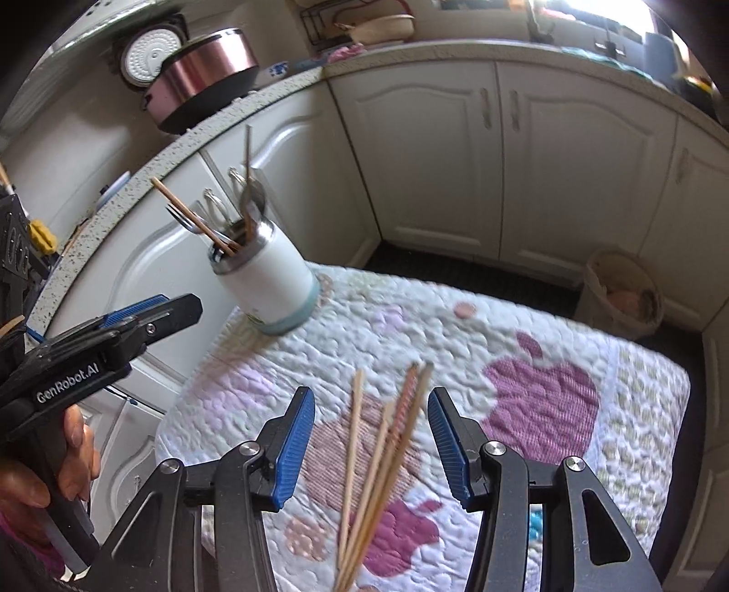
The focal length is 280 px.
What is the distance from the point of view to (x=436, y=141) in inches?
24.49

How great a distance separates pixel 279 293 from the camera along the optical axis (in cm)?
30.5

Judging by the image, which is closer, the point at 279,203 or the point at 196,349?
the point at 196,349

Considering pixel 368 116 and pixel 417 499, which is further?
pixel 368 116

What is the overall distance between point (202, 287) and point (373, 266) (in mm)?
677

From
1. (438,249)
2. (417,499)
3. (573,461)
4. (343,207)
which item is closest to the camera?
(573,461)

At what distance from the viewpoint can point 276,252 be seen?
0.927ft

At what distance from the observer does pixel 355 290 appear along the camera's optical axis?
34.7 cm

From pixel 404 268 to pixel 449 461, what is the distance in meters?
0.982

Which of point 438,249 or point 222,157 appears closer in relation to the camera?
point 222,157

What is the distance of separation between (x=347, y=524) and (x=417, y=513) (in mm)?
62

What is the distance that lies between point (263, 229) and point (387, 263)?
817 mm

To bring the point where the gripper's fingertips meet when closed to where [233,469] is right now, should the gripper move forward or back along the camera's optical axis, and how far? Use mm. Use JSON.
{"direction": "back", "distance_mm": 63}

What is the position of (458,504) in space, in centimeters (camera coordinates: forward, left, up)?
(19.0, -7.6, -15.1)

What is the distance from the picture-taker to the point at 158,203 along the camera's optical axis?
0.359 m

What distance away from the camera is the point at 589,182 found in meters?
0.467

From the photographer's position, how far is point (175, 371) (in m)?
0.482

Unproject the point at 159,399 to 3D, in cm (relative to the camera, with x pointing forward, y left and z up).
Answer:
(45.3, 43.2, -16.0)

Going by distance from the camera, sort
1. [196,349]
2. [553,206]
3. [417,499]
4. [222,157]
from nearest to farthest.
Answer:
[417,499], [222,157], [196,349], [553,206]

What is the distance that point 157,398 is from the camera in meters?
0.450

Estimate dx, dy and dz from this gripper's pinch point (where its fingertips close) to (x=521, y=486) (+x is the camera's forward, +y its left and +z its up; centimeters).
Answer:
(-7.2, -4.0, -0.7)

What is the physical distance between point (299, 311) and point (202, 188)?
352 mm

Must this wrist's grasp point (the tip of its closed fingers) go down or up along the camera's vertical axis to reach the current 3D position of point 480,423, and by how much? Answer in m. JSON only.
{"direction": "down", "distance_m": 0.053}

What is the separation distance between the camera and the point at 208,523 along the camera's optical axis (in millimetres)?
219

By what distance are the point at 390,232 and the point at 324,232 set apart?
0.332m

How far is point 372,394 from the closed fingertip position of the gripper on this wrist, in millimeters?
143

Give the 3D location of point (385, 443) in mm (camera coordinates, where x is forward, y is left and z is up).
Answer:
(237, -17, -109)
